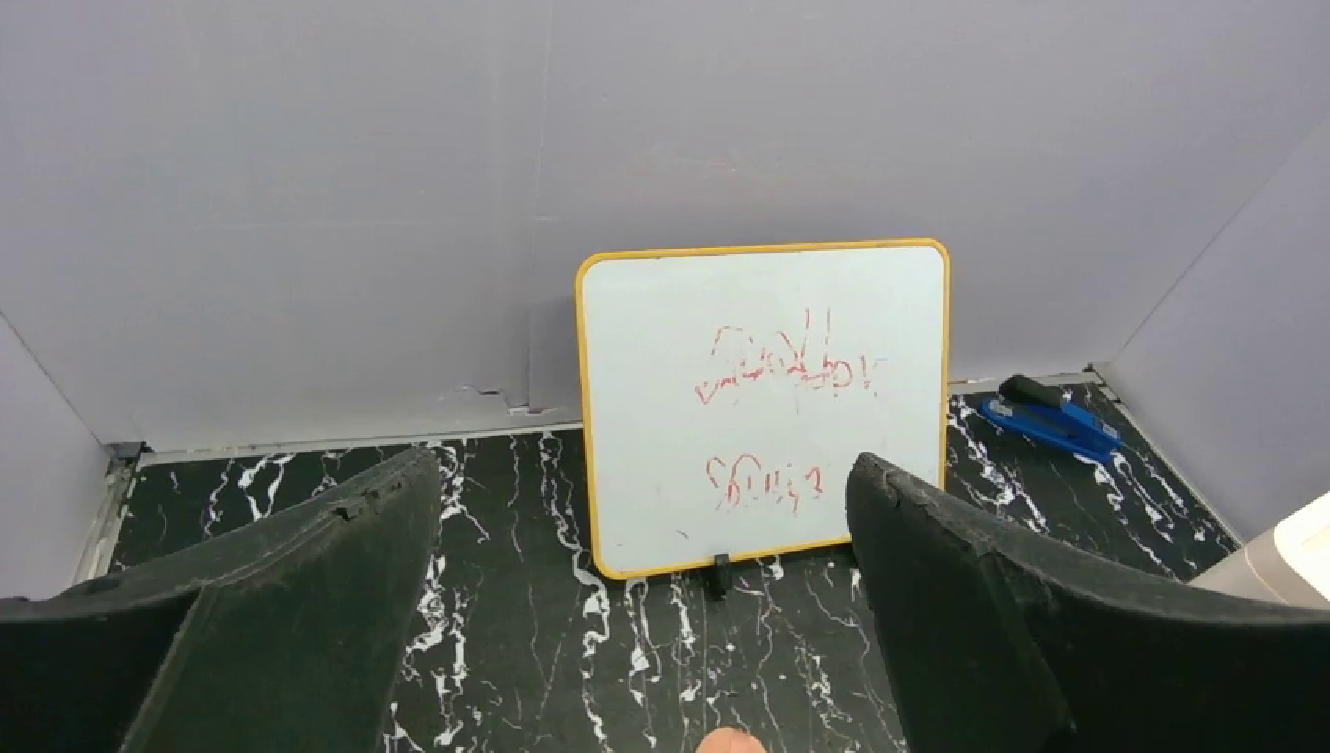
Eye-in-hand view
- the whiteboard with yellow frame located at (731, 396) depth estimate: 59 cm
